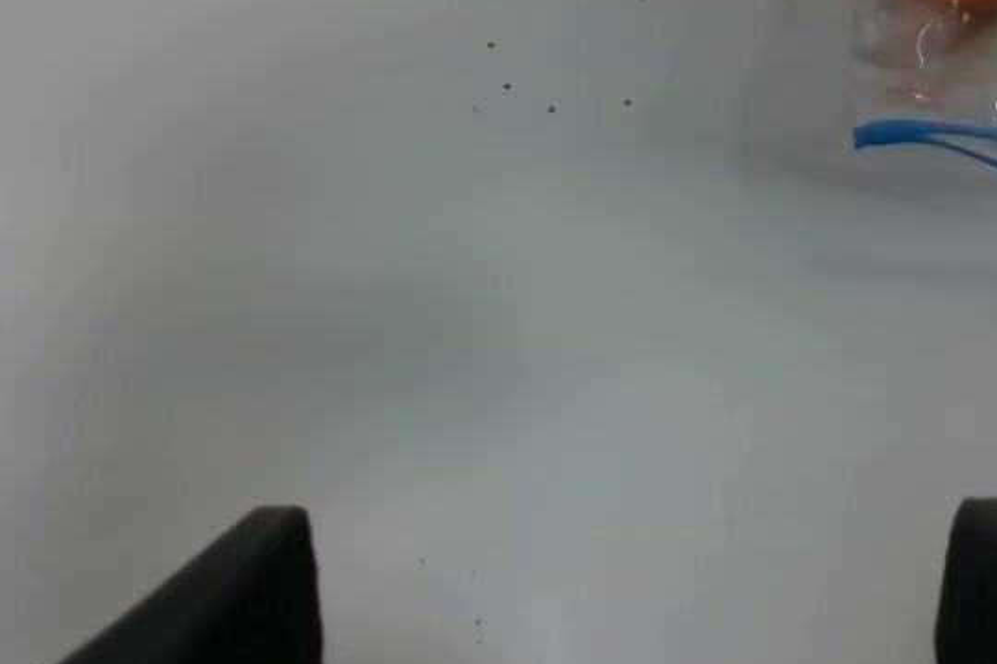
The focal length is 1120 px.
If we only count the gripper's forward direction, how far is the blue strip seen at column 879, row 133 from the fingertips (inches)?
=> It's 11.0 inches.
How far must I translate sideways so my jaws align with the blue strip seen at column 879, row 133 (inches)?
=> Probably 3.7 inches right.
